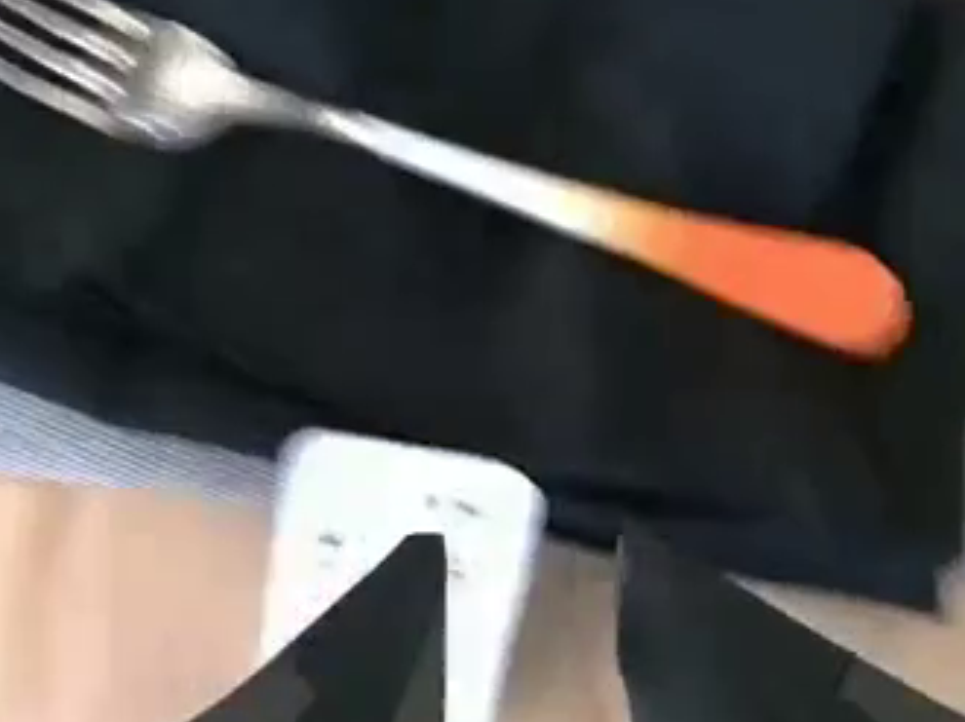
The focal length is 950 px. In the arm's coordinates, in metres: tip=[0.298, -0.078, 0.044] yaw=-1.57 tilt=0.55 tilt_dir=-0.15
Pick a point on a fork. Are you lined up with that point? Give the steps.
Fork: at (133, 74)
Going straight down, the gripper lands at: (485, 585)
Error right in the image ≈ -0.059 m
Error up in the image ≈ 0.083 m
Image right, in the arm's axes = (cos(yaw), sin(yaw)) = (cos(-1.57), sin(-1.57)) = (0.001, -1.000)
Image up, in the arm's axes = (-sin(yaw), cos(yaw)) = (1.000, 0.001)
Move = error right × image right + error up × image up = -0.059 × (0.001, -1.000) + 0.083 × (1.000, 0.001) = (0.083, 0.059) m
New position = tip + move = (0.298, -0.078) + (0.083, 0.059) = (0.381, -0.019) m
Length of the move = √(0.083² + 0.059²) = 0.102 m
Lined up (within 0.02 m)? 0.102 ≥ 0.02, so no
